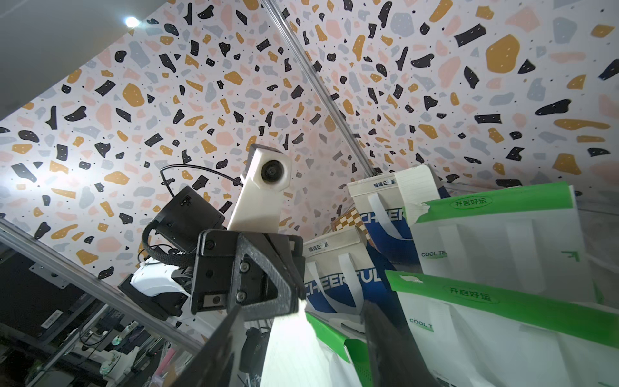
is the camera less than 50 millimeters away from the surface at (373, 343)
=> No.
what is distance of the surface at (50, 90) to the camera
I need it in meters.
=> 0.614 meters.
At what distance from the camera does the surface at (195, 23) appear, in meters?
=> 0.714 meters.
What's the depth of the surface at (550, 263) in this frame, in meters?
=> 0.279 meters.
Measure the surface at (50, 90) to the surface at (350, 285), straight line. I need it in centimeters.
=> 94.7 centimeters.
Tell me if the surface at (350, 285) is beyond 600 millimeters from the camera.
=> No.
